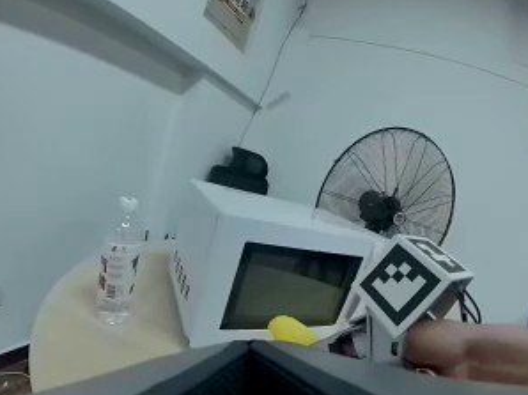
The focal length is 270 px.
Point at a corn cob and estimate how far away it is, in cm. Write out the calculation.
Pixel: (289, 333)
Endpoints: (267, 325), (316, 334)
Apparent size = sqrt((316 - 267)^2 + (334 - 325)^2) = 50 px
Real size: about 6.2 cm
Depth = focal length * real size / apparent size = 270 * 6.2 / 50 = 33.5 cm
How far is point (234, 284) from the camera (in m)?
0.42
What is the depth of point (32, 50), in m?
0.66
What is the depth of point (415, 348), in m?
0.19
